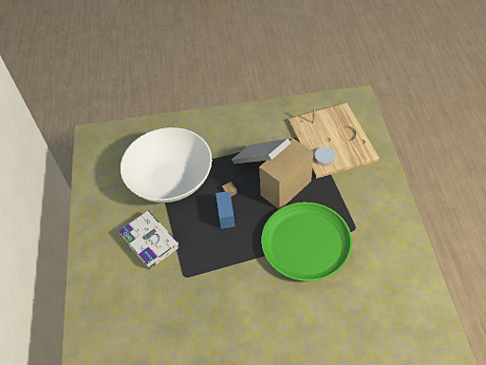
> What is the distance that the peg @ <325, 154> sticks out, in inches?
0.5
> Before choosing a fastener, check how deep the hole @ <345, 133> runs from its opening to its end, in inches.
0.3
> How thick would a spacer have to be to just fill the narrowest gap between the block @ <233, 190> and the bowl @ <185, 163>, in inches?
1.5
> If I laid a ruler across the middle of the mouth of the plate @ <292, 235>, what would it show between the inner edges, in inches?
6.6
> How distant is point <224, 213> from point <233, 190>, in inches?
3.1
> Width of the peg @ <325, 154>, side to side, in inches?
1.7
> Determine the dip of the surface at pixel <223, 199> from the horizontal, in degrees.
0
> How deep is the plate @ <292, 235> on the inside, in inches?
0.5
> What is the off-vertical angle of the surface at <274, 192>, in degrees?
0
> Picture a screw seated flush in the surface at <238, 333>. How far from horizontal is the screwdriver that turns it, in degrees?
90
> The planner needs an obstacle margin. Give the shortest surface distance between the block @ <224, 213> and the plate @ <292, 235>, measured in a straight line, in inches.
2.3
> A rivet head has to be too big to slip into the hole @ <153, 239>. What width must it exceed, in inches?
1.1
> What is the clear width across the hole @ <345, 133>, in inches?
1.8
